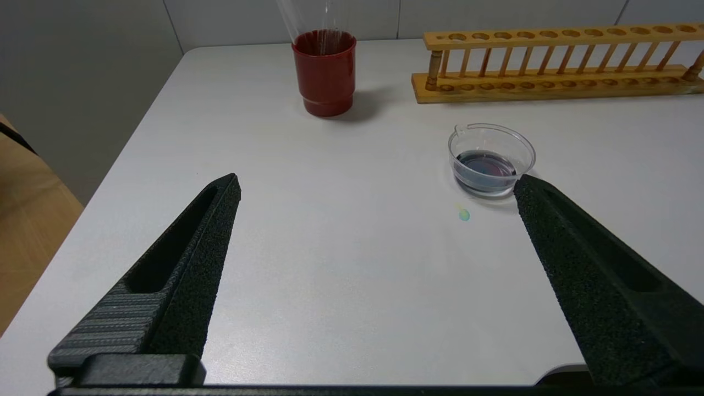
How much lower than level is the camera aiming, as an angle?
48°
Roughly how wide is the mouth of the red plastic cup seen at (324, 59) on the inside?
0.07 metres
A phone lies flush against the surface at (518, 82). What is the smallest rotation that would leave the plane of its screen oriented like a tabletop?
1°
